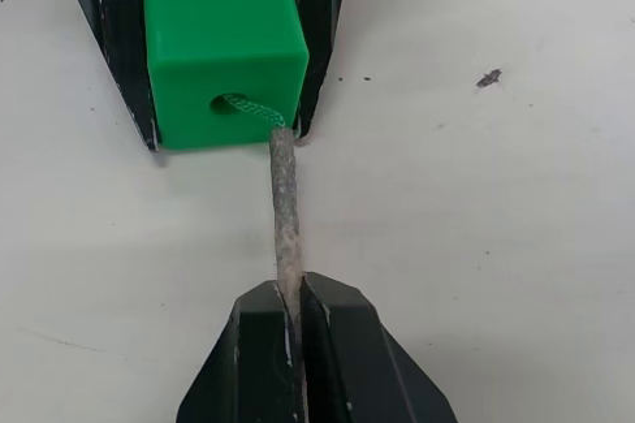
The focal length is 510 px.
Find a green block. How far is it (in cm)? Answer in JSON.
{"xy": [220, 9], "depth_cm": 9.2}
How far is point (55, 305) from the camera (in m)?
0.101
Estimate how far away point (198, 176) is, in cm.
11.1
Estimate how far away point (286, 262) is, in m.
0.101
